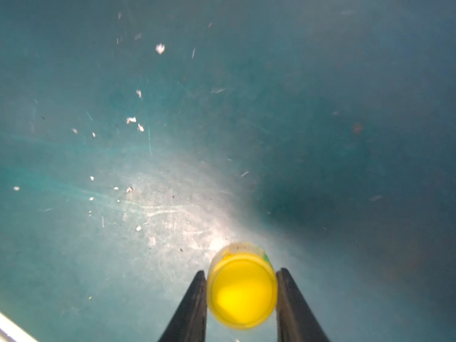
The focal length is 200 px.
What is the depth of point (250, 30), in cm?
16.3
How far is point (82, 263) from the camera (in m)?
0.175
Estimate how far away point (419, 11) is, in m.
0.154
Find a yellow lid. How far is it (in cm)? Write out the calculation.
Location: (242, 282)
Edge pixels: (207, 286), (277, 286)
Size in the image = 277 - 207 = 70 px
True size ≈ 3.0 cm
Depth = focal length × true size / size in the image = 200 × 3.0 / 70 = 8.6 cm
